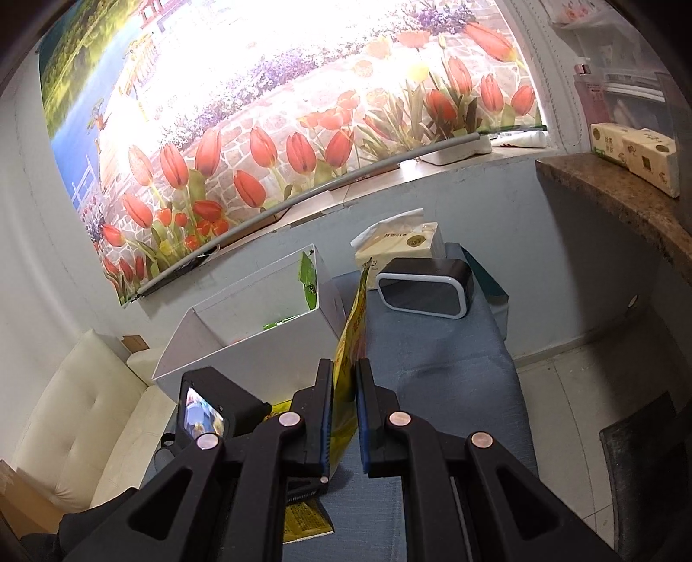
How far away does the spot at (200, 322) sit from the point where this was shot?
48.8 centimeters

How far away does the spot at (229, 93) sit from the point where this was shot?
40.8 centimeters

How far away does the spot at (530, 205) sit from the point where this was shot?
47.9 centimeters

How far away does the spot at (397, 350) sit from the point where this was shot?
34.1 centimeters

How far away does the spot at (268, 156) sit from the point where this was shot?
50.5 centimeters

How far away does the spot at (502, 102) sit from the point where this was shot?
39.3 centimeters

